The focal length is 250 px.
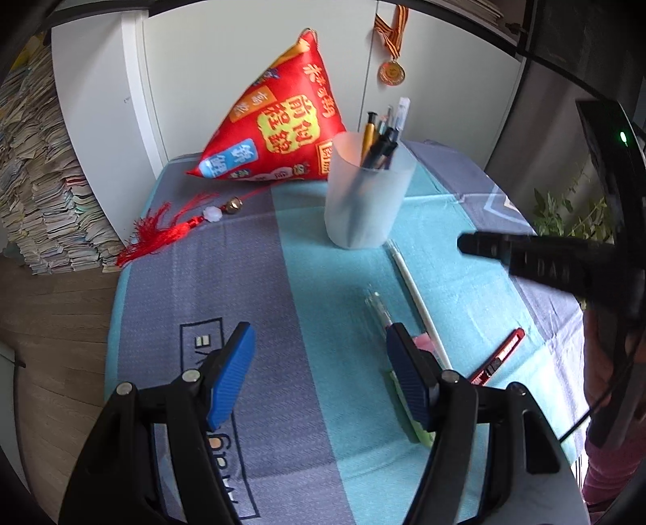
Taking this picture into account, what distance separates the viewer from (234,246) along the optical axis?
0.233 metres

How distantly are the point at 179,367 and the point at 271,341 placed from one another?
0.079 metres

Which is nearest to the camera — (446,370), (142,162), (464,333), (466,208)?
(446,370)

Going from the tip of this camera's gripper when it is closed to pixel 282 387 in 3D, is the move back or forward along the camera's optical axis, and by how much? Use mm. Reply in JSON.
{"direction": "forward", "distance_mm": 30}

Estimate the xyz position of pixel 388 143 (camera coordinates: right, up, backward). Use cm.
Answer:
(4.1, 7.6, -14.1)

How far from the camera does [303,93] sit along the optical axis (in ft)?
0.685

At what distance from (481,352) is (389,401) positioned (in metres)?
0.101

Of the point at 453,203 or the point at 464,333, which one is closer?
the point at 464,333

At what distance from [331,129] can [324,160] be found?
37 mm

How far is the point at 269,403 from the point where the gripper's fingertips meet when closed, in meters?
0.077

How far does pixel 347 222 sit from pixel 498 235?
12.7 centimetres

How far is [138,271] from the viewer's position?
20.1cm

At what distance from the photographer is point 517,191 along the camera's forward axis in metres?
0.663

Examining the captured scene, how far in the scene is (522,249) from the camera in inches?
3.68

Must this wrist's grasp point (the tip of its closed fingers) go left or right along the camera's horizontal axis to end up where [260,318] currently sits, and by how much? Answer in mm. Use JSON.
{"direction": "left", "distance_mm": 51}

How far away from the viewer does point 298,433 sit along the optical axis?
140mm

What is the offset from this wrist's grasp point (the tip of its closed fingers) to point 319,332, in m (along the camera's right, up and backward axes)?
(-0.003, -0.020, -0.059)

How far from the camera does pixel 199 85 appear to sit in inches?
15.76

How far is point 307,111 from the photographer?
21.9 cm

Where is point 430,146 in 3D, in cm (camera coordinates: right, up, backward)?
(21.2, 23.4, -42.5)

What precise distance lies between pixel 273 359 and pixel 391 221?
0.158m

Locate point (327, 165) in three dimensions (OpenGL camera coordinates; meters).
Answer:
(0.003, 0.114, -0.272)

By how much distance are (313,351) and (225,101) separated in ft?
1.856

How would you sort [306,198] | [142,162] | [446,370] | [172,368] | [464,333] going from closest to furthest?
[446,370] < [172,368] < [464,333] < [306,198] < [142,162]

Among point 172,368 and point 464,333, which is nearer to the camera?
point 172,368

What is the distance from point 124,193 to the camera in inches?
19.43

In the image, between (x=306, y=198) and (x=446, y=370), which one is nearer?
(x=446, y=370)
